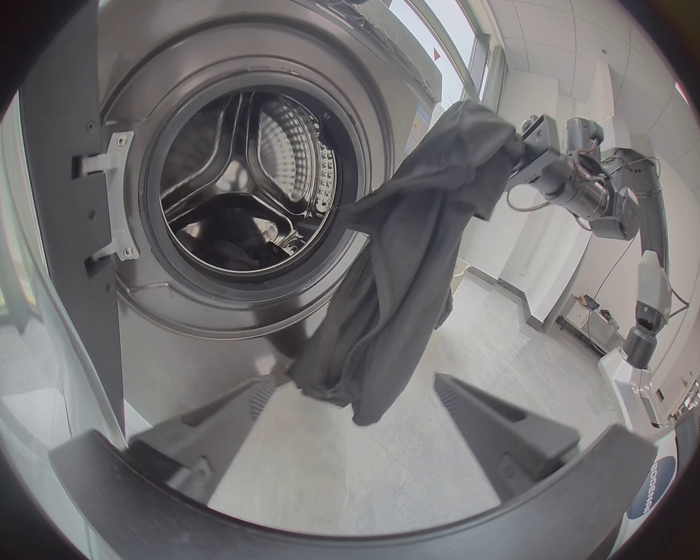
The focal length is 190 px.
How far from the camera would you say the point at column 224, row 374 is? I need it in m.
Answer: Estimated at 0.29 metres.
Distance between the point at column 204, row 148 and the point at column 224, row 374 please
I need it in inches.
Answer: Around 18 inches.
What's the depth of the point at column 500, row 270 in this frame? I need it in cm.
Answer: Roughly 195 centimetres.
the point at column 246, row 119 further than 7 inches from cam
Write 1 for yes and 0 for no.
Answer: 1
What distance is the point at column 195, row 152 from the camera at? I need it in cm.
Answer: Approximately 29 centimetres.
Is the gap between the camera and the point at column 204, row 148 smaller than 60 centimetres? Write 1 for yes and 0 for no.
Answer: 1
